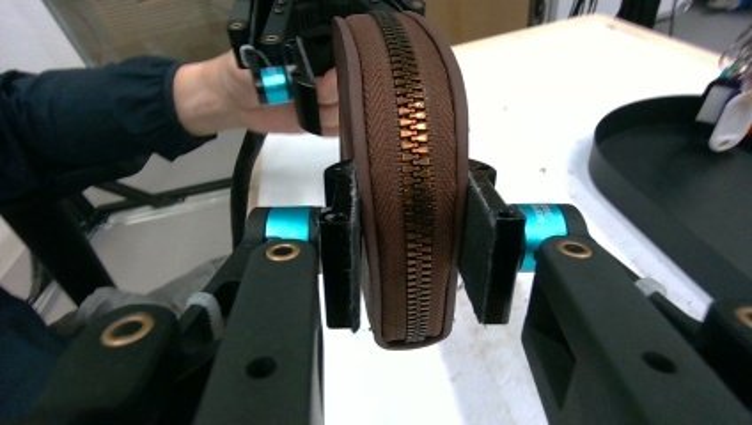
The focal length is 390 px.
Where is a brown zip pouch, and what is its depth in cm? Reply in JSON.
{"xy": [403, 101], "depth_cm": 9.1}
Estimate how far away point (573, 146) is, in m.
0.356
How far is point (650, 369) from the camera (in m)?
0.049
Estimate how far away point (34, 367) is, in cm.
27.0
